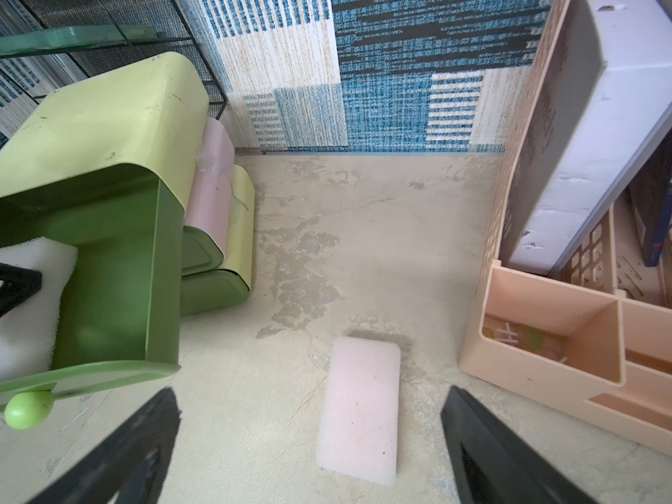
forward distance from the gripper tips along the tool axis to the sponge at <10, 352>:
9.1 centimeters
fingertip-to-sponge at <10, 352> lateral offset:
left by 22.4 centimeters
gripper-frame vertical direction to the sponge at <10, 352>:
down
